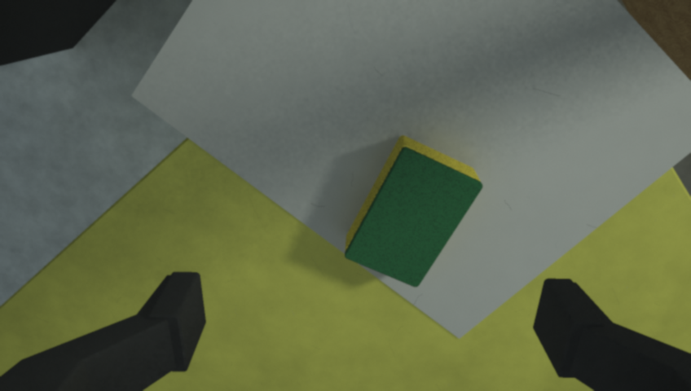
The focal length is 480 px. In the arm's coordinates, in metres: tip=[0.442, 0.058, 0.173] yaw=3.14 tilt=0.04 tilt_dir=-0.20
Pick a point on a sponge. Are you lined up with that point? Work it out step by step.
Sponge: at (411, 212)
Going straight down, the gripper lands at: (369, 103)
Error right in the image ≈ 0.035 m
Error up in the image ≈ -0.075 m
Image right, in the arm's axes = (cos(yaw), sin(yaw)) = (cos(3.14), sin(3.14)) = (-1.000, 0.002)
Image up, in the arm's axes = (-sin(yaw), cos(yaw)) = (-0.002, -1.000)
Move = error right × image right + error up × image up = 0.035 × (-1.000, 0.002) + (-0.075) × (-0.002, -1.000) = (-0.035, 0.075) m
Target = tip + move = (0.442, 0.058) + (-0.035, 0.075) = (0.407, 0.133) m
Length of the move = √((-0.035)² + 0.075²) = 0.083 m
Lined up (within 0.02 m)? 0.083 ≥ 0.02, so no
